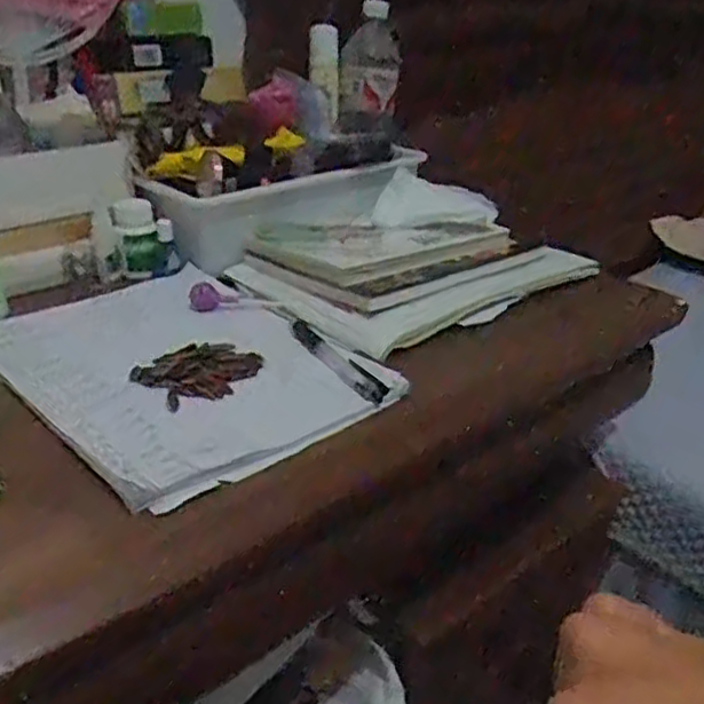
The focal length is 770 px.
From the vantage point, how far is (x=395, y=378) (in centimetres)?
53.7

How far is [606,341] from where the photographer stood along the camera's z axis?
0.755 m

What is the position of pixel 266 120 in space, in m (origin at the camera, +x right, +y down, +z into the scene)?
(-0.088, -0.237, 0.803)

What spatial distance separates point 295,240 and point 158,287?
0.430ft

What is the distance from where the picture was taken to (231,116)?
795 mm

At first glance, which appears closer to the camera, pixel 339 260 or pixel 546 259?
pixel 339 260

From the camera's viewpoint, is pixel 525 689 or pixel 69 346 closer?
pixel 69 346

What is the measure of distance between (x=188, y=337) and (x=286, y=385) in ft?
0.370

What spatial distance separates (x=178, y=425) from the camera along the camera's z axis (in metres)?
0.495

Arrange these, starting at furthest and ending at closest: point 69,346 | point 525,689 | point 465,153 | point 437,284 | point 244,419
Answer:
1. point 465,153
2. point 525,689
3. point 437,284
4. point 69,346
5. point 244,419

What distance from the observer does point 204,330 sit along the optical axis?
0.618 m

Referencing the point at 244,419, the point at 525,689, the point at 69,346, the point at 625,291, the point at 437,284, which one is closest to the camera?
the point at 244,419

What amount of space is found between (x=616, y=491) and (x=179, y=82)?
61.8 cm

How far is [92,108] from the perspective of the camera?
730mm

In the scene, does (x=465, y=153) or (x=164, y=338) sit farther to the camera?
(x=465, y=153)

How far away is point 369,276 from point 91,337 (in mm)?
228

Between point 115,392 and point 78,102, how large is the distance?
0.335m

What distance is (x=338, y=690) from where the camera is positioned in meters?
0.642

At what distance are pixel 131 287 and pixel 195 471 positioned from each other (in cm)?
30.2

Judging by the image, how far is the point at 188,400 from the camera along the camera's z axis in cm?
52.0

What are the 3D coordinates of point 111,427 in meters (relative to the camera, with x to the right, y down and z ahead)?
(-0.151, 0.048, 0.487)

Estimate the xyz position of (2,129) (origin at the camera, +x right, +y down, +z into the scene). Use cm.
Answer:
(-30.9, -19.6, 69.4)

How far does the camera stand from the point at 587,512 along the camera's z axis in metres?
0.828
